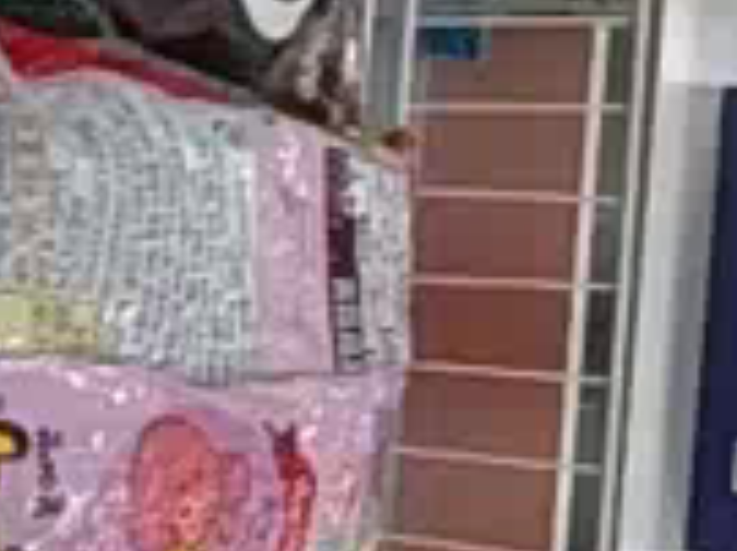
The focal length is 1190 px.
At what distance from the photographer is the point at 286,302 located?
269 millimetres

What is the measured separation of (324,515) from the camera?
0.912 ft

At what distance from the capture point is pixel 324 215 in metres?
0.290

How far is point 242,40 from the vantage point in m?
0.304

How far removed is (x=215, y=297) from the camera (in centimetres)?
24.5

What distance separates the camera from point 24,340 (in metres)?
0.201

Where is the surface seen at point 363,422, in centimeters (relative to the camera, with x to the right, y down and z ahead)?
(0.0, 3.6, 29.4)

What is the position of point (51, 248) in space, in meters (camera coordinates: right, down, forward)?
(-0.051, -0.004, 0.207)

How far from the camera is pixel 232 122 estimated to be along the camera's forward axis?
0.861ft

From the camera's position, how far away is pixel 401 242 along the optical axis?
32.7 centimetres

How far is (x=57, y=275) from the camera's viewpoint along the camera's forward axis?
0.208m
